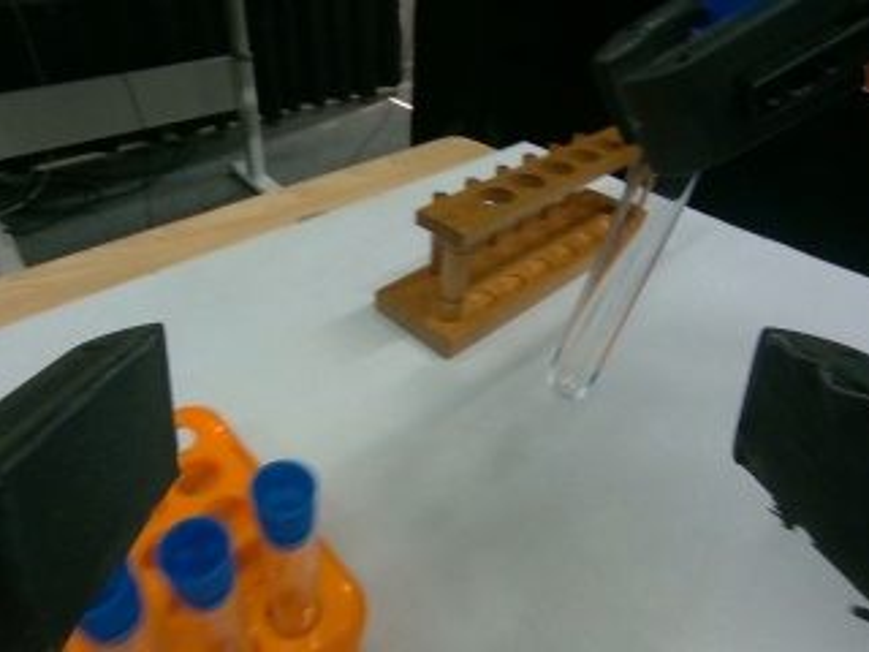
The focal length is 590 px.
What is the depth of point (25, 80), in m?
1.639
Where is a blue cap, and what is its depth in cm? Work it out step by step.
Position in the image: (286, 482)
Endpoints: (283, 460), (283, 547)
Span in pixels = 547 - 460 = 87 px
True span ~ 2.1 cm
Distance = focal length * true span / span in pixels = 590 * 2.1 / 87 = 14.2 cm
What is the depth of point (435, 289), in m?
0.384
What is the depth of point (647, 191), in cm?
13.3
